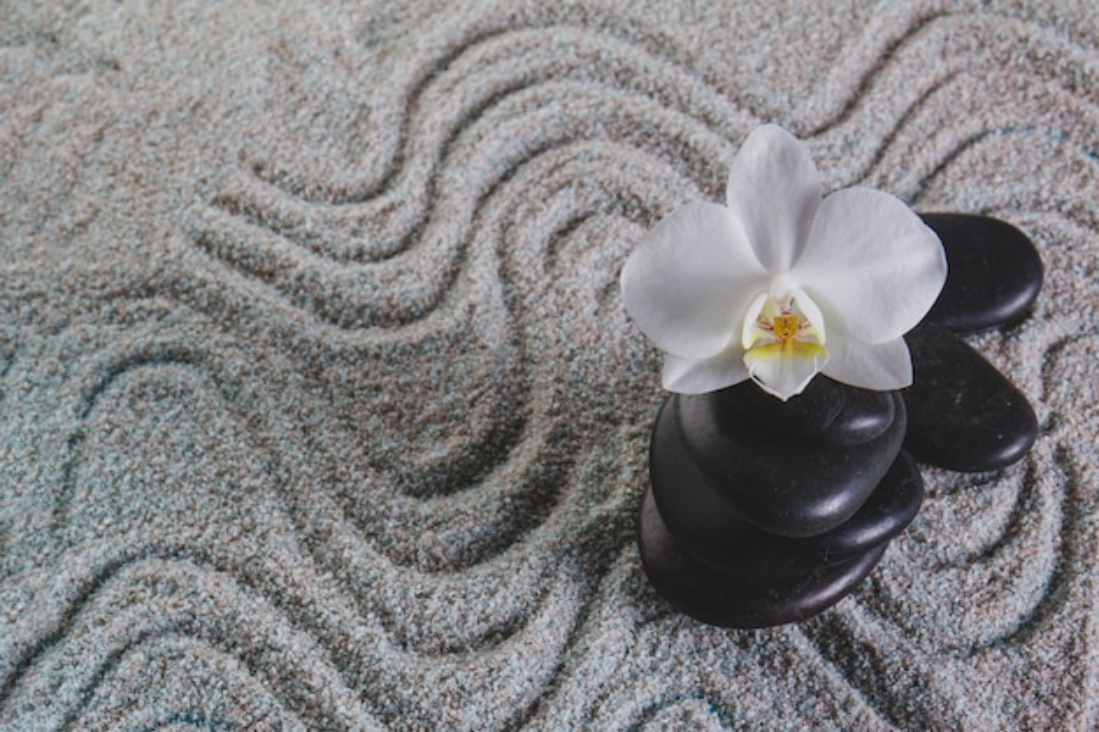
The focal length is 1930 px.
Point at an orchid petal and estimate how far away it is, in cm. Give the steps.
Position in the image: (692, 281)
Opposite edges: (673, 353), (713, 204)
Size in pixels = sqrt((713 - 673)**2 + (353 - 204)**2) = 154 px
Actual size ~ 3.9 cm
Distance from the camera = focal length * actual size / size in pixels = 1930 * 3.9 / 154 = 48.9 cm
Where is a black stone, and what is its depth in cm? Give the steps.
Position in the image: (780, 552)
Opposite edges: (675, 534), (913, 516)
Size in pixels = sqrt((913 - 675)**2 + (534 - 516)**2) = 239 px
Actual size ~ 6.5 cm
Distance from the camera = focal length * actual size / size in pixels = 1930 * 6.5 / 239 = 52.5 cm
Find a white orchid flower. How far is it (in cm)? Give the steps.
Position in the image: (783, 279)
Opposite edges: (622, 290), (945, 269)
Size in pixels = sqrt((945 - 622)**2 + (290 - 269)**2) = 324 px
Actual size ~ 8.2 cm
Distance from the camera = focal length * actual size / size in pixels = 1930 * 8.2 / 324 = 48.8 cm
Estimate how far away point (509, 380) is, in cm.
59.0
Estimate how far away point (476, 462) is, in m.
0.58
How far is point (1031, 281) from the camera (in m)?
0.59
